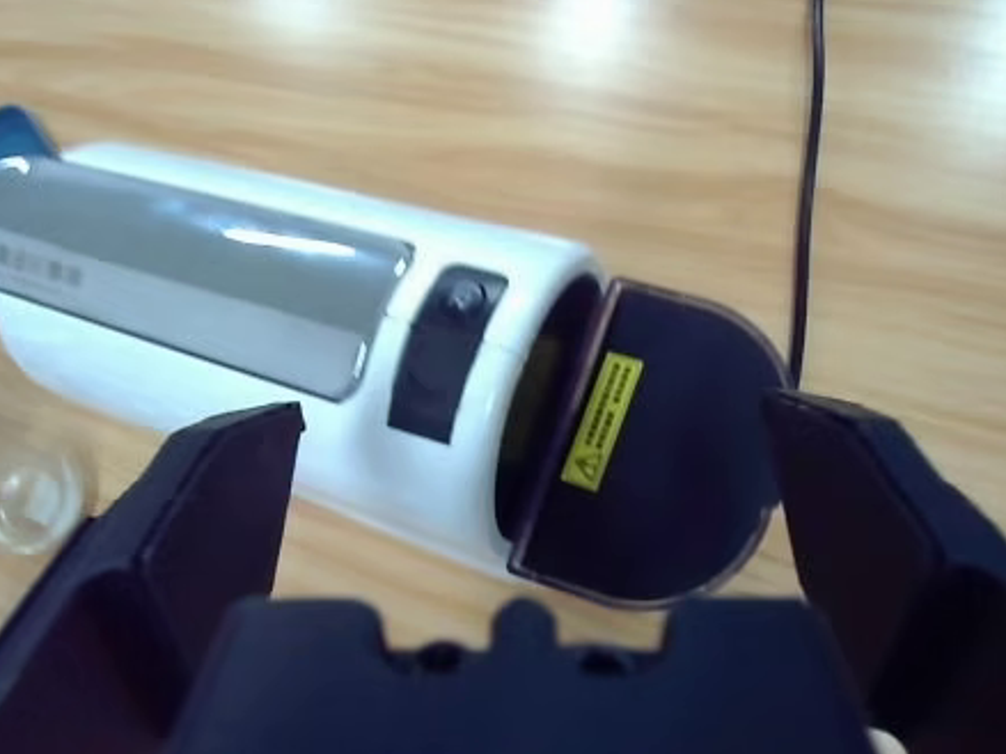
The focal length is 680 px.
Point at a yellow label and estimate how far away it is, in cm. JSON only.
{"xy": [601, 425], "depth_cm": 21.9}
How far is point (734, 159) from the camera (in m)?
0.412
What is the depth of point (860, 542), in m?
0.091
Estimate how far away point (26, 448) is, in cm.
48.3
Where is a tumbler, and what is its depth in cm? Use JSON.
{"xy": [24, 503], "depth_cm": 47.2}
